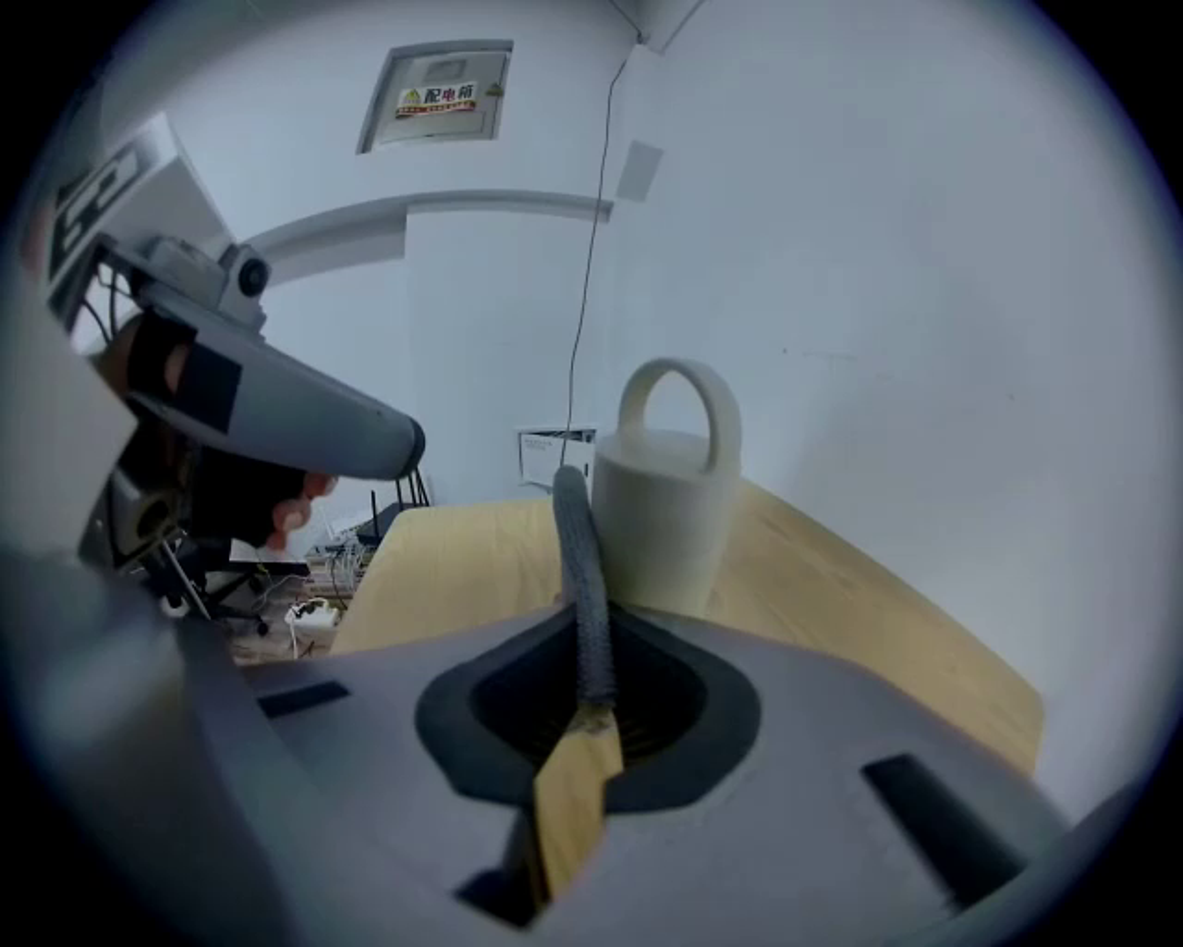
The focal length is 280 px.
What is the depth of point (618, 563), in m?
0.09
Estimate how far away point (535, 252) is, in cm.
75.1
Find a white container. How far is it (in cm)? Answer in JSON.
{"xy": [662, 494], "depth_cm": 8.2}
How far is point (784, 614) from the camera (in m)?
0.22
